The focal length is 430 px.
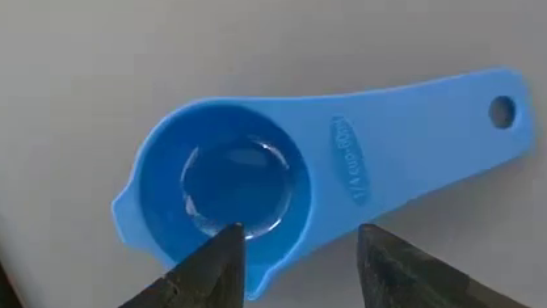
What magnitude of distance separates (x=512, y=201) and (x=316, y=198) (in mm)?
70

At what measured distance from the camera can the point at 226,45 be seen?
164 millimetres

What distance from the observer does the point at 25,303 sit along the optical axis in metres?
0.19

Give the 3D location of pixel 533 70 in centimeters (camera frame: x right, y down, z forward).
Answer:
(8.6, -2.8, 14.2)

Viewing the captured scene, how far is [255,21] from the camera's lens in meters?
0.16

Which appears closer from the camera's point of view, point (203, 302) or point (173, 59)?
point (203, 302)

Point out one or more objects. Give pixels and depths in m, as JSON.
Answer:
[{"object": "blue measuring cup", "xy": [234, 184], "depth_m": 0.147}]

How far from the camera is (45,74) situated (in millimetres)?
182

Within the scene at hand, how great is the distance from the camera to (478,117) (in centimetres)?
13.5

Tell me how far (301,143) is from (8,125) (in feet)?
0.46

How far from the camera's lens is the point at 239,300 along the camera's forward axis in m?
0.09

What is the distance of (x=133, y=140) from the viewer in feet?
0.57

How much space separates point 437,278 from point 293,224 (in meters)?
0.07

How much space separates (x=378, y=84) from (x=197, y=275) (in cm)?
10.4

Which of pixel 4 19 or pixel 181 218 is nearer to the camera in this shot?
pixel 181 218

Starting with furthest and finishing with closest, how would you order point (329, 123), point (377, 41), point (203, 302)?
point (377, 41) → point (329, 123) → point (203, 302)

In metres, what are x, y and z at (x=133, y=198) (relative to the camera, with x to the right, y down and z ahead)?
(-0.048, 0.015, 0.142)

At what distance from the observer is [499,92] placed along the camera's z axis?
0.454ft
